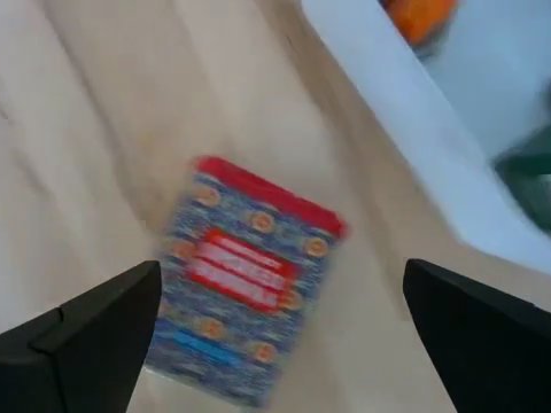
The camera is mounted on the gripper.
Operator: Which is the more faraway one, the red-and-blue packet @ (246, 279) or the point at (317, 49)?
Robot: The point at (317, 49) is farther.
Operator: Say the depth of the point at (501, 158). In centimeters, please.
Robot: It's 20 centimeters away.
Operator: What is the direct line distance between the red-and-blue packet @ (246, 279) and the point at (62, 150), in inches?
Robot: About 4 inches.
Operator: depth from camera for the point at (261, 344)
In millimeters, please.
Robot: Approximately 139 millimeters.
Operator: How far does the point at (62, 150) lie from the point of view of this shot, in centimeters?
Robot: 17 centimeters from the camera.
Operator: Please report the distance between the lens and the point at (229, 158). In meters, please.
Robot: About 0.18 meters from the camera.
